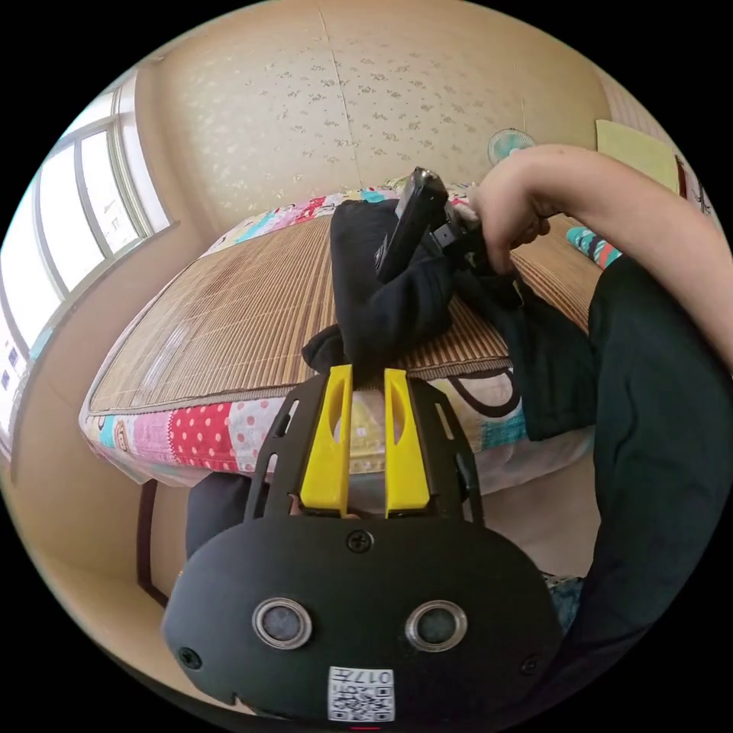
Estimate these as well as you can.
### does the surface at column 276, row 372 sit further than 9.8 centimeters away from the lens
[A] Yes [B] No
A

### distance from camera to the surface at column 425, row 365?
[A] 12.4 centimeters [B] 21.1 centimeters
B

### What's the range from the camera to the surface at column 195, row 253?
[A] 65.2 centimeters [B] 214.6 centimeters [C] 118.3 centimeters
C

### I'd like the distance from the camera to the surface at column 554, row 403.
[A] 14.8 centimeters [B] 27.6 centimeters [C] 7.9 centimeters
A

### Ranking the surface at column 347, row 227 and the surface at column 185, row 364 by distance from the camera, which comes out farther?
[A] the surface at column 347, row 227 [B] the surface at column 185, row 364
A

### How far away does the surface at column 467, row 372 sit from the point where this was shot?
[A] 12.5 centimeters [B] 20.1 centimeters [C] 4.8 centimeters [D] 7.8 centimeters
B

